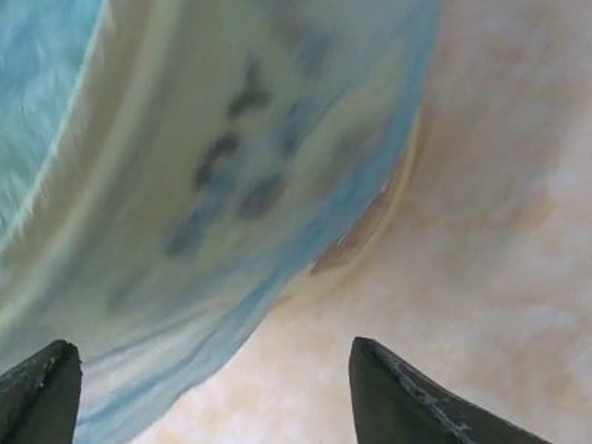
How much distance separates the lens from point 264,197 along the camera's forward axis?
160mm

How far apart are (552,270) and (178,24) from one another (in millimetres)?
241

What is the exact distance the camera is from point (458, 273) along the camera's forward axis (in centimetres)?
32.2

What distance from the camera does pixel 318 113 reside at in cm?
16.1

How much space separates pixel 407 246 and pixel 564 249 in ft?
0.24

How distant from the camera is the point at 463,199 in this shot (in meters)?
0.32

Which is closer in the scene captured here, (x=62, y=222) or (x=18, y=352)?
(x=62, y=222)

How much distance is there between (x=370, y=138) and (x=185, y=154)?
0.07 m

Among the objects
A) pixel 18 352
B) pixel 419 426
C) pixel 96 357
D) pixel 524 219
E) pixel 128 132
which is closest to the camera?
pixel 419 426

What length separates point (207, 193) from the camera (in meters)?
0.14

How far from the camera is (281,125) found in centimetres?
15.1

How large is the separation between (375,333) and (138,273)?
8.41 inches

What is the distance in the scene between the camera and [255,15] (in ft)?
0.43

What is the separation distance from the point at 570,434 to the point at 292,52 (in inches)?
9.28

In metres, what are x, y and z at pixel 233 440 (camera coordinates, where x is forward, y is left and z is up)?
(0.363, 0.037, -0.127)

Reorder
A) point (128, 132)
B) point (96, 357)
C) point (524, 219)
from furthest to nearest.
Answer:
point (524, 219) > point (96, 357) > point (128, 132)

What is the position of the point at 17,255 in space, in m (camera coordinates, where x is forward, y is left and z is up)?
(0.119, 0.054, -0.006)

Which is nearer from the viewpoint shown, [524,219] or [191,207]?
[191,207]

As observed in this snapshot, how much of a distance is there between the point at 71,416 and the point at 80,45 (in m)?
0.08

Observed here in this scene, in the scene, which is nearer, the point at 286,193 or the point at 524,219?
the point at 286,193

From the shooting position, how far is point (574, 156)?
30.6 cm

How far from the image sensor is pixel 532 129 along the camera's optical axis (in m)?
0.32

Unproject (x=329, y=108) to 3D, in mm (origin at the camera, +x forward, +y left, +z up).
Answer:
(163, -8, 28)
